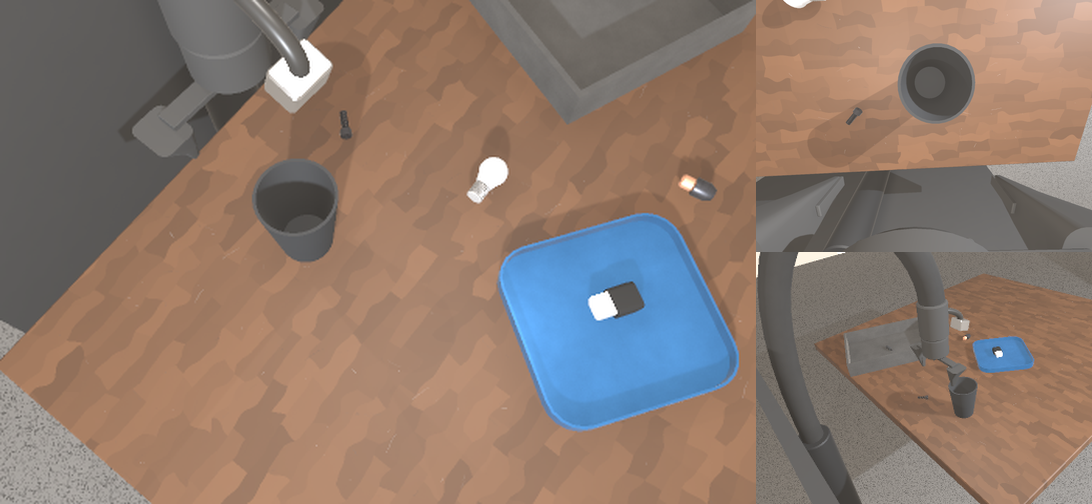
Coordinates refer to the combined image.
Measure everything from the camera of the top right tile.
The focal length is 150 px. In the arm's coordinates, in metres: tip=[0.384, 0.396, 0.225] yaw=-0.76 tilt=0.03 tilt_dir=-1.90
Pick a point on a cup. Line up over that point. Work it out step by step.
Cup: at (936, 83)
Going straight down, the gripper lands at: (918, 121)
Offset right in the image: about 0.027 m
Offset up in the image: about 0.063 m
Image right, in the arm's axes = (cos(yaw), sin(yaw)) = (cos(-0.76), sin(-0.76)) = (0.725, -0.689)
Image up, in the arm's axes = (-sin(yaw), cos(yaw)) = (0.689, 0.725)
Move = offset right * image right + offset up * image up = 0.027 * (0.725, -0.689) + 0.063 * (0.689, 0.725) = (0.063, 0.027) m
New position = tip + move = (0.384, 0.396) + (0.063, 0.027) = (0.447, 0.423) m
Distance to move = sqrt(0.063^2 + 0.027^2) = 0.069 m
Lined up to begin with (within 0.02 m)? 0.069 >= 0.02, so no
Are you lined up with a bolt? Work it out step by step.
Bolt: at (854, 115)
Going straight down, the gripper lands at: (918, 121)
Offset right in the image: about -0.100 m
Offset up in the image: about 0.014 m
Image right, in the arm's axes = (cos(yaw), sin(yaw)) = (cos(-0.76), sin(-0.76)) = (0.725, -0.689)
Image up, in the arm's axes = (-sin(yaw), cos(yaw)) = (0.689, 0.725)
Move = offset right * image right + offset up * image up = -0.100 * (0.725, -0.689) + 0.014 * (0.689, 0.725) = (-0.063, 0.079) m
New position = tip + move = (0.384, 0.396) + (-0.063, 0.079) = (0.321, 0.475) m
Distance to move = sqrt((-0.063)^2 + 0.079^2) = 0.101 m
Lined up (within 0.02 m)? 0.101 >= 0.02, so no
